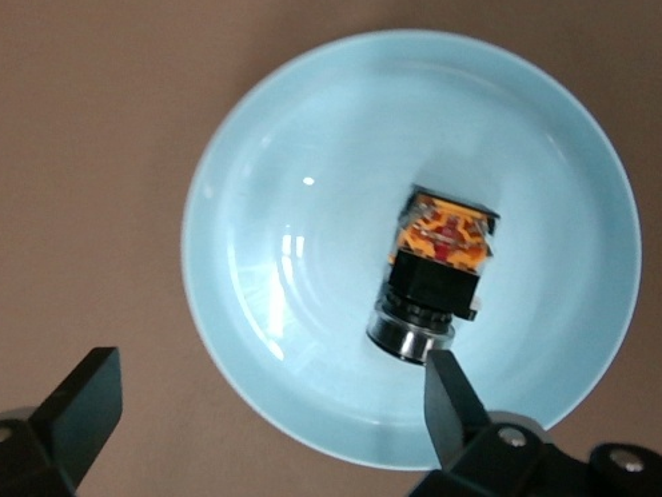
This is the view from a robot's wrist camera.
Input: How far across, left or right, is the orange switch seen at (441, 257) from the jaws? No need to be exact.
Output: right: 6 centimeters
Input: Compute the distance between the fingertips and the blue dish seen at (276, 245). No need to be exact.
Output: approximately 8 centimeters
Input: how far do the fingers have to go forward to get to the orange switch seen at (441, 257)
No need to be exact.
Output: approximately 4 centimeters
